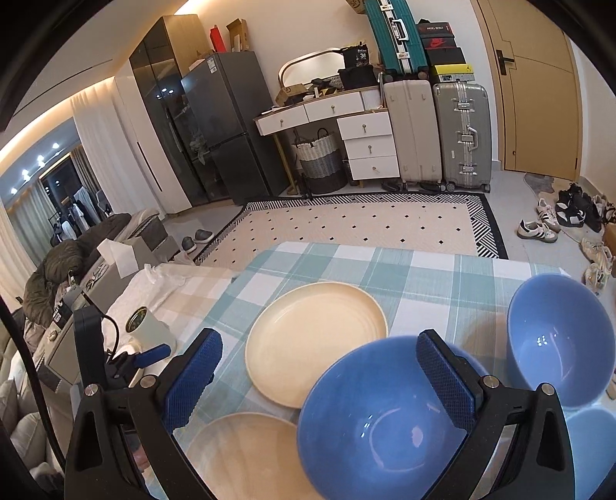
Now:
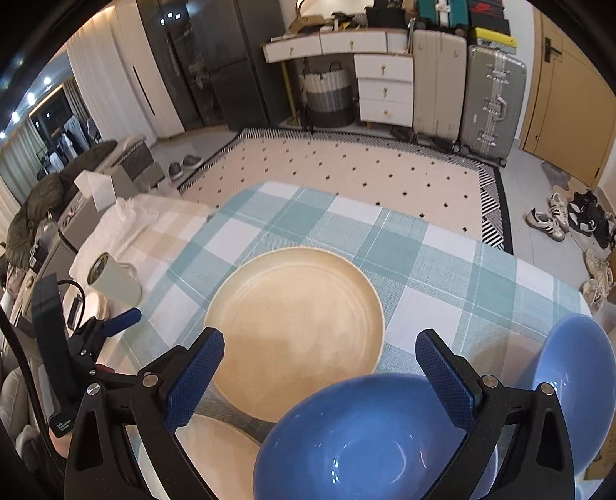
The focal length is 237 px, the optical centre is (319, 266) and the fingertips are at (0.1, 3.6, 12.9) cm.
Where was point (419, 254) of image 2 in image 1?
[409, 274]
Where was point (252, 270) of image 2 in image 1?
[280, 307]
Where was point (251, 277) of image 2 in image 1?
[278, 312]
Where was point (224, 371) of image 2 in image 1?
[264, 384]
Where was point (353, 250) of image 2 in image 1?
[357, 281]
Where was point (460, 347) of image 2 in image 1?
[453, 333]
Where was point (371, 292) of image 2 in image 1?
[375, 307]
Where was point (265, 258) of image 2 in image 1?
[289, 296]
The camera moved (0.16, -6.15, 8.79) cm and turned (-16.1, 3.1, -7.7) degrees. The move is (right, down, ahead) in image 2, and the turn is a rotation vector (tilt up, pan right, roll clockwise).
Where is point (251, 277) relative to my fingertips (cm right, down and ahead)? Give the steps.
Match in image 1: (278, 312)
Lens distortion: small
With the camera's turn undone = (278, 312) rotated by (16.1, -3.1, 7.7) degrees = (264, 238)
Disparity in y = 238 − 277 = -39 px
Pixels from centre = 238 − 266 = -28 px
Depth = (focal length × move down − pixels from centre × move ahead) / disparity = (237 × (-6.15) − (-28) × 8.79) / (-39) = (-1457.55 − (-246.12)) / (-39) = -1211.43 / (-39) = 31.1 cm
Right of the camera ≈ -9.2 cm
Down from the camera ≈ 1.4 cm
Offset = (right, down, depth) − fingertips = (-9.2, 1.4, 31.1) − (0.1, 3.6, 12.9) = (-9.3, -2.2, 18.2) cm
Between the fingers? no
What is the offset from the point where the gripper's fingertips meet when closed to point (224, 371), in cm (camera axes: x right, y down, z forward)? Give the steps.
Match in image 1: (264, 384)
Lens distortion: significant, but it mostly cancels in the depth
With the camera's turn undone = (264, 384) rotated by (16.1, -3.1, 7.7) degrees = (246, 302)
Disparity in y = 302 − 371 = -69 px
Pixels from centre = 302 − 266 = 36 px
Depth = (focal length × move down − pixels from centre × move ahead) / disparity = (237 × (-6.15) − 36 × 8.79) / (-69) = (-1457.55 − 316.44) / (-69) = -1773.99 / (-69) = 25.7 cm
Right of the camera ≈ -11.8 cm
Down from the camera ≈ 13.1 cm
Offset = (right, down, depth) − fingertips = (-11.8, 13.1, 25.7) − (0.1, 3.6, 12.9) = (-11.9, 9.5, 12.8) cm
Between the fingers? no
